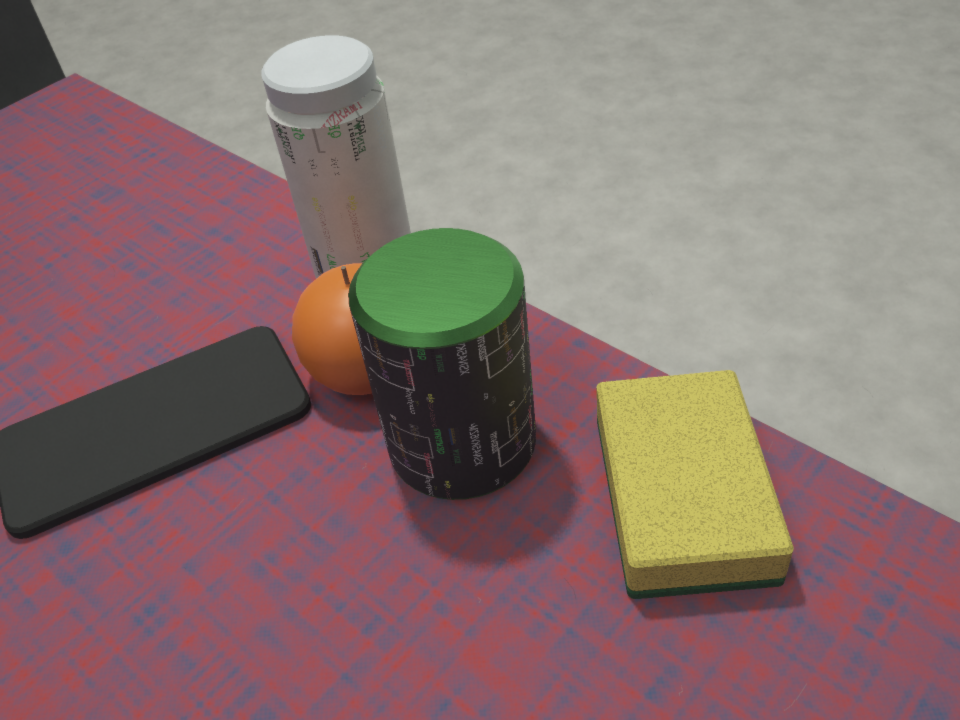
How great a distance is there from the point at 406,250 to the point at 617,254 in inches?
46.37

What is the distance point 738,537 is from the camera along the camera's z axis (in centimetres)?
37.3

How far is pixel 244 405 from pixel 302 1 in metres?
2.118

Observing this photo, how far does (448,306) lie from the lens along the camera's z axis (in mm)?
366

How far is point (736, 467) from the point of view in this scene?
39.8 centimetres

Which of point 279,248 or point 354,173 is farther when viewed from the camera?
point 279,248

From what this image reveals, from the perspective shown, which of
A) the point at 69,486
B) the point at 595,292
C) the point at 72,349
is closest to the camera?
the point at 69,486

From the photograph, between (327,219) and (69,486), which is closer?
(69,486)

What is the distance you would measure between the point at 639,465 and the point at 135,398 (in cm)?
27.1

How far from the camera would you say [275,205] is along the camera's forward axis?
61.6 centimetres

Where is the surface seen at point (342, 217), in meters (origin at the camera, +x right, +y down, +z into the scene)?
(-0.074, -0.077, 0.493)

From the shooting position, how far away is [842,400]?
127.1cm

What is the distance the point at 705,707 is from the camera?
0.355 m

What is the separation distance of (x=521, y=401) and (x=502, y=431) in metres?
0.016

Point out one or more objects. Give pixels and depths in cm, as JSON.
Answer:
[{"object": "can", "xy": [448, 359], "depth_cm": 36.2}, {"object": "phone", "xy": [145, 429], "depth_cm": 47.3}]

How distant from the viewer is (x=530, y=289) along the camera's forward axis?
1.493 m

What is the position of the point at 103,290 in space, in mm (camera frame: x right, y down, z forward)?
(-235, -43, 570)

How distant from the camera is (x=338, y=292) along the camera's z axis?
45.0 centimetres
